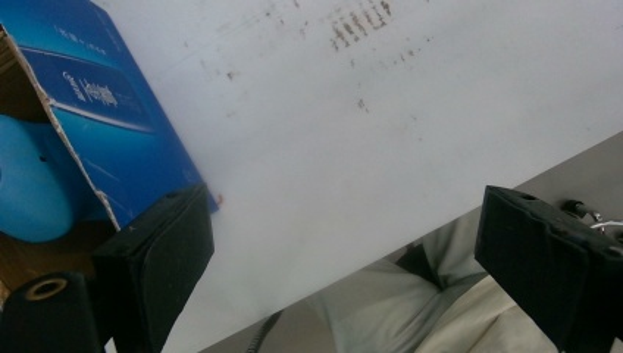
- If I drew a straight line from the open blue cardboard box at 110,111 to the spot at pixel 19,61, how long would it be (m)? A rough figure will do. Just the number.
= 0.07
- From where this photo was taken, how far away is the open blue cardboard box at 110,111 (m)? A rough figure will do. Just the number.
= 0.25
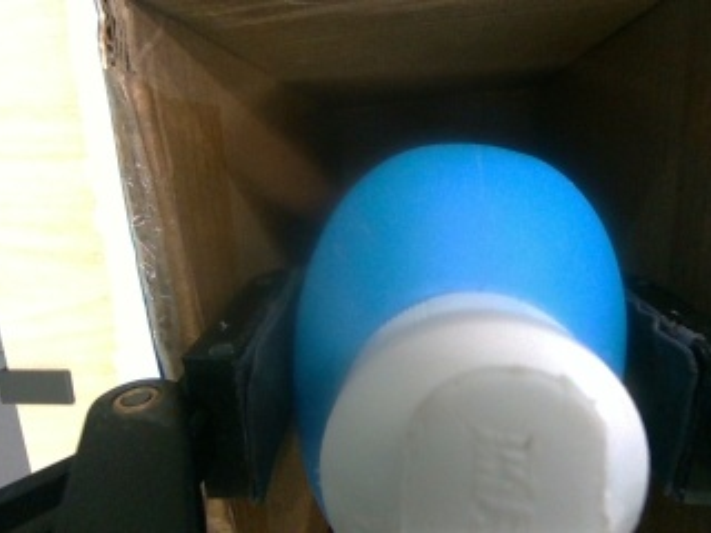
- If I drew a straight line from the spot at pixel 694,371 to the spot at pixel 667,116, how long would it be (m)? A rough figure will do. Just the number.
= 0.04
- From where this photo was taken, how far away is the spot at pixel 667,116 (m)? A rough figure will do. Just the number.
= 0.08
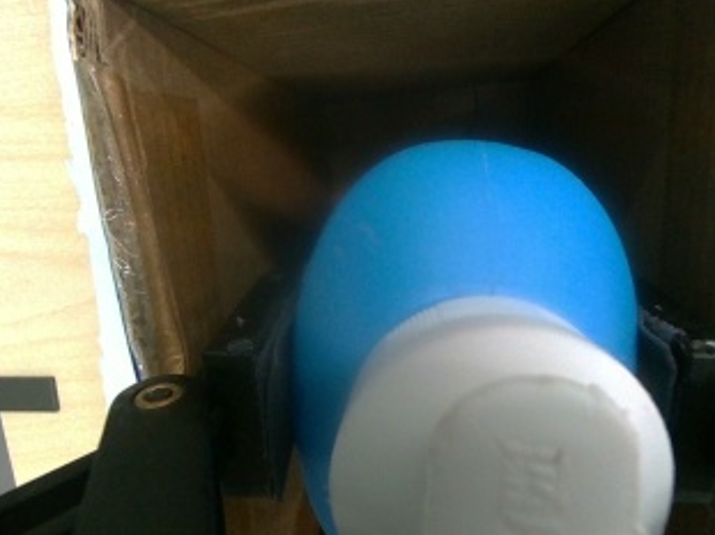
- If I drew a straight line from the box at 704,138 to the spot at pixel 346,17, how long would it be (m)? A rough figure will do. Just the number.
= 0.06
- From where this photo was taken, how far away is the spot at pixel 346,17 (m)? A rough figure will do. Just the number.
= 0.08
